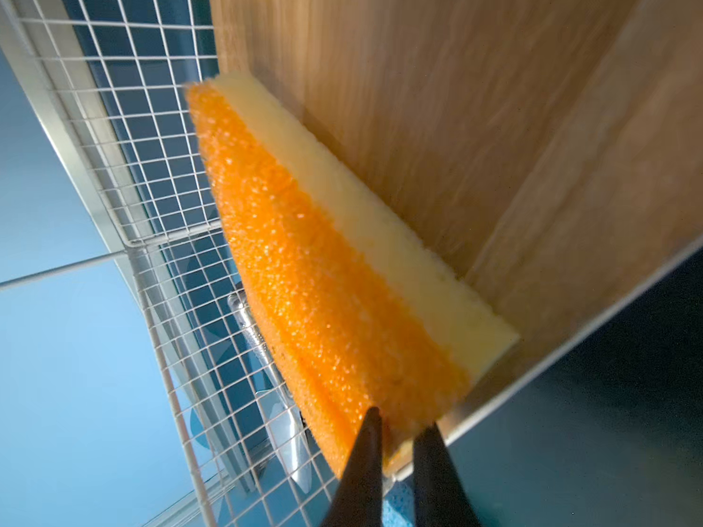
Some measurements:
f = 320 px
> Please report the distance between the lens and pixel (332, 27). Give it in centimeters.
8.2 centimeters
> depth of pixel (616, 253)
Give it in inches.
1.8 inches
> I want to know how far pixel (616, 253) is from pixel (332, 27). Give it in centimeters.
8.3 centimeters
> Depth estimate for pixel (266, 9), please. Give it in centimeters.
10.9 centimeters
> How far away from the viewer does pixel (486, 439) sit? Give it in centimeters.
10.9 centimeters
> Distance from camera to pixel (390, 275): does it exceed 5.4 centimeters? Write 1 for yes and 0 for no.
1
